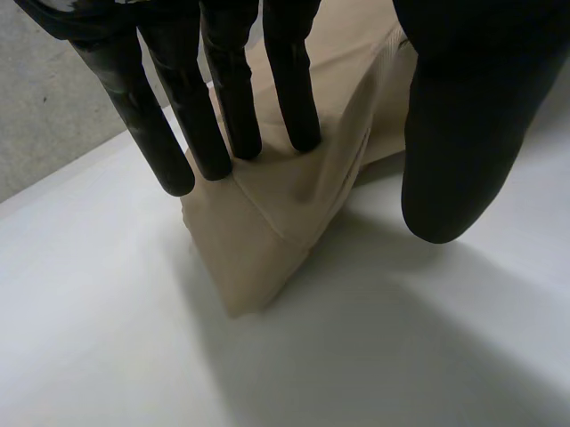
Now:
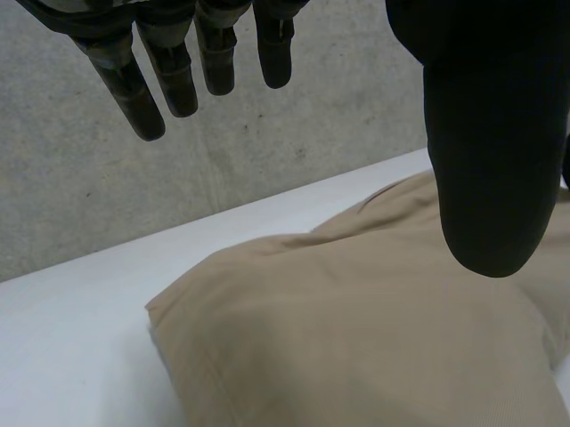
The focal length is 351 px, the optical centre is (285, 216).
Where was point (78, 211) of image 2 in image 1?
[42, 119]
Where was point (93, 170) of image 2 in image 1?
[38, 70]
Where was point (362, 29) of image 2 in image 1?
out of view
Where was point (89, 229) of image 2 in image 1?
[61, 137]
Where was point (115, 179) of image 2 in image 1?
[66, 76]
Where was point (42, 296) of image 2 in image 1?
[30, 204]
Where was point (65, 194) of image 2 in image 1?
[20, 103]
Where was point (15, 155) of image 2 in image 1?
out of view
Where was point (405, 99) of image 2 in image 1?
out of view
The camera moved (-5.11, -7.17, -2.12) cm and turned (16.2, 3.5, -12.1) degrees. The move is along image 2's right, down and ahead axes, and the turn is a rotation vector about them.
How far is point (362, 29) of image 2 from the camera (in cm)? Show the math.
Match in image 1: out of view, so can't triangulate
Depth ≈ 79.0 cm
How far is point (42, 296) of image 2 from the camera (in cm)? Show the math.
Match in image 1: (30, 204)
Lens distortion: small
With the camera's turn undone = (30, 204) rotated by (-16.2, -3.5, 12.1) degrees = (-9, 246)
Disparity in x = -9 - 42 = -51 px
Pixels from centre = -9 - 285 = -294 px
Depth = (focal length · move right - pixels from centre · move ahead) / disparity = (351 · (-5.11) - (-294) · (-2.12)) / (-51) = (-1793.61 - 623.28) / (-51) = -2416.89 / (-51) = 47.4 cm
